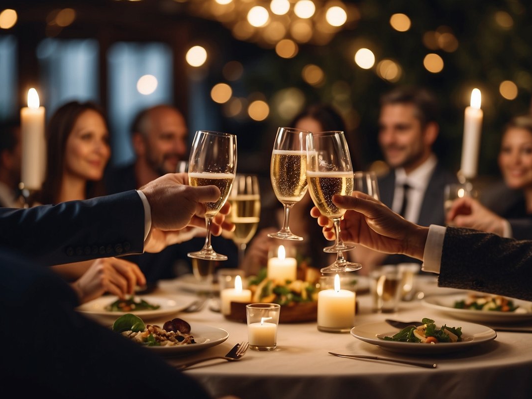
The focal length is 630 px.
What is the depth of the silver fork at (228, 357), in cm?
161.4
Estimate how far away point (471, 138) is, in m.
2.752
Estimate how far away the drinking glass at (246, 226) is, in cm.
236.9
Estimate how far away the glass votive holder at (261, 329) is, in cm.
175.4
